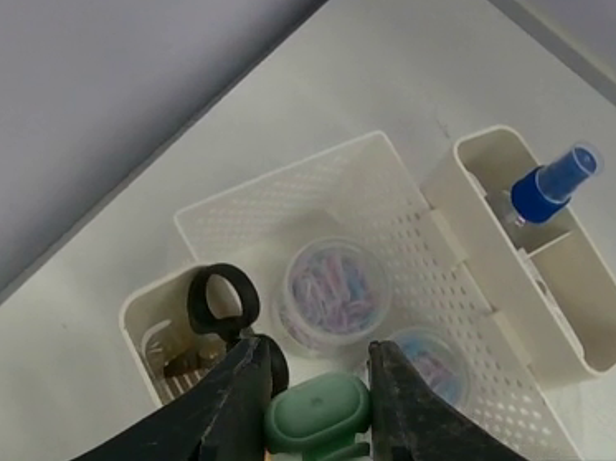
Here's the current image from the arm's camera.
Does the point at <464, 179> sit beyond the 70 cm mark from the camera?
nope

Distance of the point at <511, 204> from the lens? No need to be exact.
30 cm

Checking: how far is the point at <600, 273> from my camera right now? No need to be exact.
30 cm

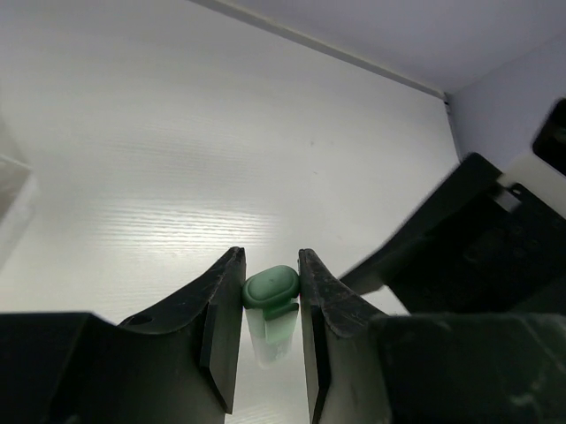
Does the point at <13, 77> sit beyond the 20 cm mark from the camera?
yep

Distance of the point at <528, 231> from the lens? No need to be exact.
18 cm

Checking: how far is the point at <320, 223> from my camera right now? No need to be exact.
52 cm

